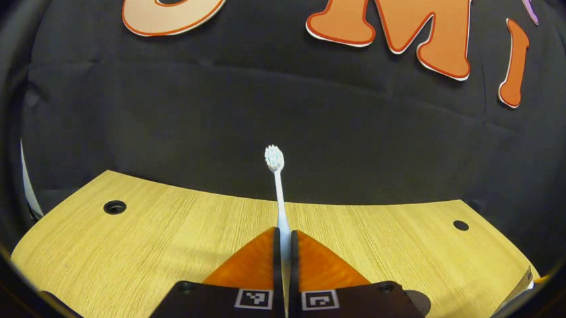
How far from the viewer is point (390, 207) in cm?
49.5

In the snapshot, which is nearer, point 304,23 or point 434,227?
point 304,23

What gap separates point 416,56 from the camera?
304mm

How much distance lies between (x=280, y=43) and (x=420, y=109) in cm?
31.0

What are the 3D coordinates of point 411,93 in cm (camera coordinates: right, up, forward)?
(25.6, 14.2, 35.1)

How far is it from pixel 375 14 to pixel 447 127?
32.3 centimetres

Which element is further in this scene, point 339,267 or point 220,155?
point 220,155

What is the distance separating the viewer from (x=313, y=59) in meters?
0.327

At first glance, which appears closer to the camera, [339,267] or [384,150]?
[339,267]

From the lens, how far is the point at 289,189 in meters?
0.476

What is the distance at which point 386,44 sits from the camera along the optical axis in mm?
301

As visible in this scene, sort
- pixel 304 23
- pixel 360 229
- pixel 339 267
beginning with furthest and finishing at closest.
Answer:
pixel 360 229
pixel 304 23
pixel 339 267

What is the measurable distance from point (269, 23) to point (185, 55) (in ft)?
0.549

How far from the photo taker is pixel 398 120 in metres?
0.380

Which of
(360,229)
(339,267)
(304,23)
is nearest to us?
(339,267)

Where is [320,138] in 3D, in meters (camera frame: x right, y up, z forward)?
(0.073, 0.044, 0.411)

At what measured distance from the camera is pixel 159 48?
1.015ft

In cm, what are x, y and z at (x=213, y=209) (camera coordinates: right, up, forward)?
(-14.7, -12.3, 42.7)

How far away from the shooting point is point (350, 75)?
1.115 feet

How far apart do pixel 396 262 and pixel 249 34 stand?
0.536 meters

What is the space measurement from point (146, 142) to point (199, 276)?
34.5cm

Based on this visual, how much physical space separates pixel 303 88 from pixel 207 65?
18.0 centimetres

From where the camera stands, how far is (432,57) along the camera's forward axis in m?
0.296
